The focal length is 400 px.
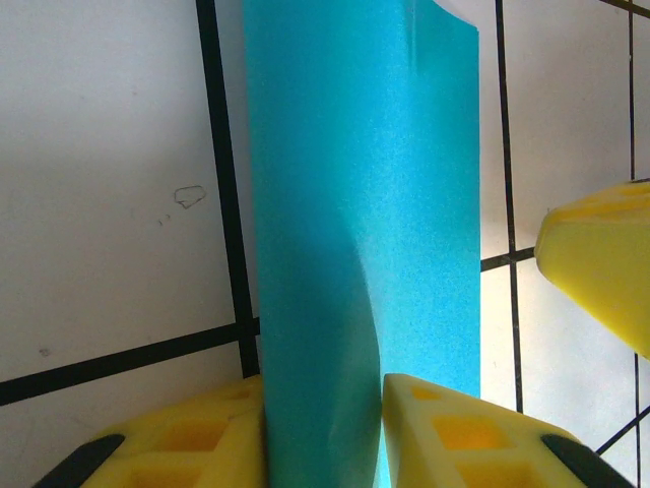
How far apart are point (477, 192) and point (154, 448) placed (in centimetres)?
11.0

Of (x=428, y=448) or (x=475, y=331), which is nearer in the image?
(x=428, y=448)

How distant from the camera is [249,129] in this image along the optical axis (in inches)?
3.36

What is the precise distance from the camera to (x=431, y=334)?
11.4cm

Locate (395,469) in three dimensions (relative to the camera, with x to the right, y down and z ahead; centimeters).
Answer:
(1.5, 4.6, 8.3)

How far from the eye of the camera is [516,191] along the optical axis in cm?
14.1

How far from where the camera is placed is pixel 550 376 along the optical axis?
0.159 meters

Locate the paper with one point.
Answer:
(366, 183)

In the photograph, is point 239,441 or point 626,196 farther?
point 626,196

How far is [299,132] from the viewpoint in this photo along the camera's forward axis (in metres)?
0.076

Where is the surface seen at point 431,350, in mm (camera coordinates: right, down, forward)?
(31, 29, 114)

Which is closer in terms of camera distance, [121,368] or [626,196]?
[121,368]

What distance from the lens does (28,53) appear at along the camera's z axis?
2.62 inches

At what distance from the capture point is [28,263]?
6.8 centimetres

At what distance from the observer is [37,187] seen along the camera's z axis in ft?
0.223

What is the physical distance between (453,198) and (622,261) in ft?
0.145

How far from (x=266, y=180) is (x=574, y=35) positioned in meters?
0.154

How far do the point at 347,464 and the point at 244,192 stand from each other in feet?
0.195
